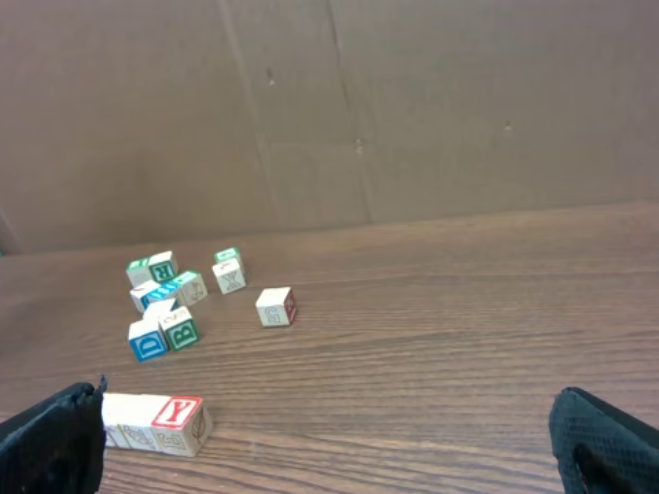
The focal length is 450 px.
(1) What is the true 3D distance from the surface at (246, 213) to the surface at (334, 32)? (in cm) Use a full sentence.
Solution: Measured point to point, the surface at (246, 213) and the surface at (334, 32) are 30.4 cm apart.
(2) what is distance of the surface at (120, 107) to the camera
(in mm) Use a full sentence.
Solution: The depth of the surface at (120, 107) is 700 mm.
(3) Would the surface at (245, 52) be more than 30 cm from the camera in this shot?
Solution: yes
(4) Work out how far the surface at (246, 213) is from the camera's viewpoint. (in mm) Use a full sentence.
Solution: Along the camera's viewing axis, the surface at (246, 213) is 715 mm out.
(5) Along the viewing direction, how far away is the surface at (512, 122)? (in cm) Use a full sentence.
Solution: In this image, the depth of the surface at (512, 122) is roughly 53.4 cm.
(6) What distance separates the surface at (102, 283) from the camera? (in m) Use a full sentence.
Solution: The surface at (102, 283) is at a depth of 0.676 m.
